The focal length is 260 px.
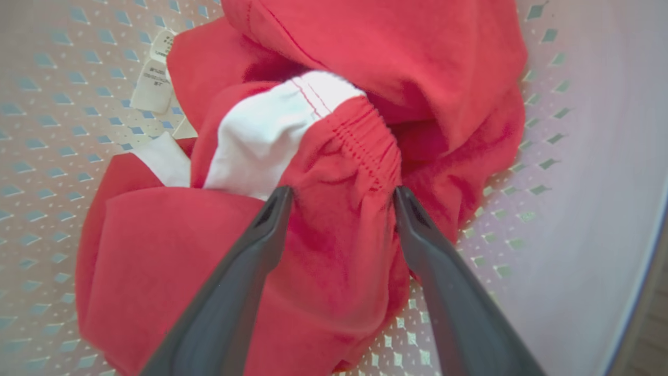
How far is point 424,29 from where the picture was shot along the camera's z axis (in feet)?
0.292

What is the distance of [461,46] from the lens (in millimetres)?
88

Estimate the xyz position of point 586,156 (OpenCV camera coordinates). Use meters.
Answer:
(0.089, -0.008, 0.085)

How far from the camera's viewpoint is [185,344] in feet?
0.171

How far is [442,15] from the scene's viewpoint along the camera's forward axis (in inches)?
3.44

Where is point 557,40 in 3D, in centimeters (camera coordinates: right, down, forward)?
(9.5, -5.8, 10.2)

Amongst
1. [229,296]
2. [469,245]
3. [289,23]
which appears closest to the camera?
[229,296]

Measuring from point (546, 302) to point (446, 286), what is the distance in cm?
4.0

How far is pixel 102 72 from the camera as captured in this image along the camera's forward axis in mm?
127

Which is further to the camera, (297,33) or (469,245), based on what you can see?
(469,245)

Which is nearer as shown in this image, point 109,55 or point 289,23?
point 289,23

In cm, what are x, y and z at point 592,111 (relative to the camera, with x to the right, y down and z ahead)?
(9.5, -2.5, 8.8)

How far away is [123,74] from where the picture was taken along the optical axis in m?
0.137

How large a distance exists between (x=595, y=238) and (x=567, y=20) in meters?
0.087

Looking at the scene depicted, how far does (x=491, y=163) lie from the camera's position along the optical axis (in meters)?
0.110

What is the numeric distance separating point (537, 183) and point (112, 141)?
0.222 meters

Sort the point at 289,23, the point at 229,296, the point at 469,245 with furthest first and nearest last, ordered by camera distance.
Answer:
the point at 469,245 > the point at 289,23 > the point at 229,296

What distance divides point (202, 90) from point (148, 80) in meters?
0.053

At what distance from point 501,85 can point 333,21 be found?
2.94 inches

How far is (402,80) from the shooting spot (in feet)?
0.297

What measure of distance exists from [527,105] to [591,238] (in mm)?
69

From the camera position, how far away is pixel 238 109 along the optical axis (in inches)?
3.90
